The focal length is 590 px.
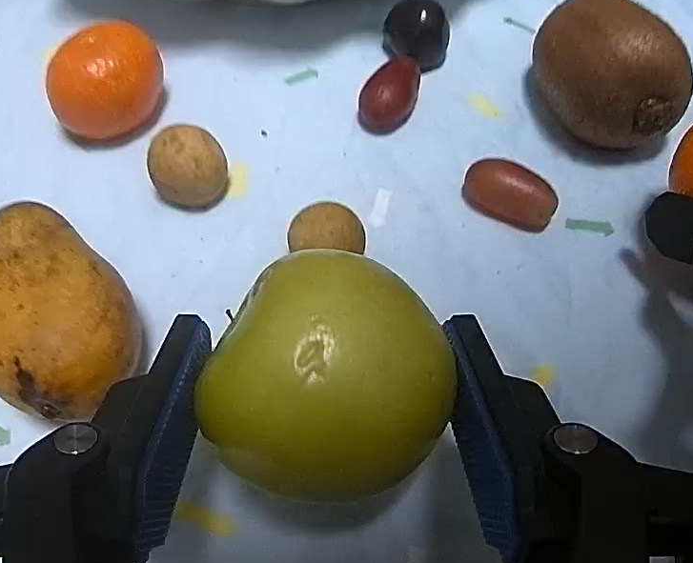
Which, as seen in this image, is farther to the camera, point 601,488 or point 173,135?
point 173,135

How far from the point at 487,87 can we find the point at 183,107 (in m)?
0.120

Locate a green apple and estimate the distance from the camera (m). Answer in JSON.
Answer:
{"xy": [327, 375], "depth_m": 0.093}

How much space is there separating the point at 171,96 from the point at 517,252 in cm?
14.3

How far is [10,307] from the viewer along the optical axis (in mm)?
127

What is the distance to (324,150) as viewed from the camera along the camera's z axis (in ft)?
0.660

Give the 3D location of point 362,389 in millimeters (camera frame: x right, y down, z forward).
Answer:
(3, 17, 93)

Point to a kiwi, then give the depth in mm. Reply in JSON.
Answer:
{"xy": [613, 82], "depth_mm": 167}

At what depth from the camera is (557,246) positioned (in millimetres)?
178

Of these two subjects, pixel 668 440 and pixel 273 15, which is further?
pixel 273 15

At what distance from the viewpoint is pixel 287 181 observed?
193 millimetres

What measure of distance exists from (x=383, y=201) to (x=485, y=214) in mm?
33

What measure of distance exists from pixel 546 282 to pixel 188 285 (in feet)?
0.352

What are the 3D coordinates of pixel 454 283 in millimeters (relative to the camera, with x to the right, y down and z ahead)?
(32, 1, 172)

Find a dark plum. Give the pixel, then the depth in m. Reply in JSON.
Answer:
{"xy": [415, 30], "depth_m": 0.211}

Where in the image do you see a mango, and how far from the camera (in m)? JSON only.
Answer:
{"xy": [41, 309], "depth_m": 0.127}

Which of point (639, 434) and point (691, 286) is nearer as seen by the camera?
point (639, 434)

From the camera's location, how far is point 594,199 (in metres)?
0.186

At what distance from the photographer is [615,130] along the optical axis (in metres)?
0.179

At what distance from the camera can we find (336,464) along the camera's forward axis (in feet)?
0.308

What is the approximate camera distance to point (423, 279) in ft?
0.567
